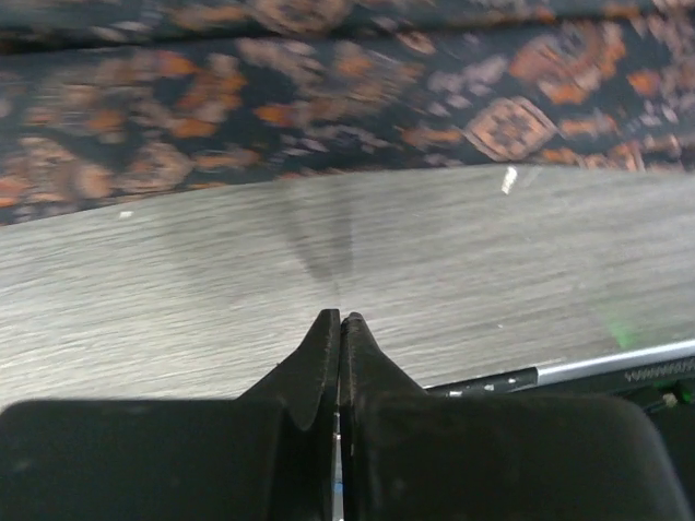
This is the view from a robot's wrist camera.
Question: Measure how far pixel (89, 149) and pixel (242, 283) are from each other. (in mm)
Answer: 59 millimeters

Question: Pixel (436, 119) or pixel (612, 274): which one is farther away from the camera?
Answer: Pixel (612, 274)

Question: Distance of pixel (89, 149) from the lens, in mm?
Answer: 110 millimeters

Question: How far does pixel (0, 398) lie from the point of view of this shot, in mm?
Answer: 165 millimeters

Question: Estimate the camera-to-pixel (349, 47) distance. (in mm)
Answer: 107 millimeters

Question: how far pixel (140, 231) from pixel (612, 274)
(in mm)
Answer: 163 millimeters

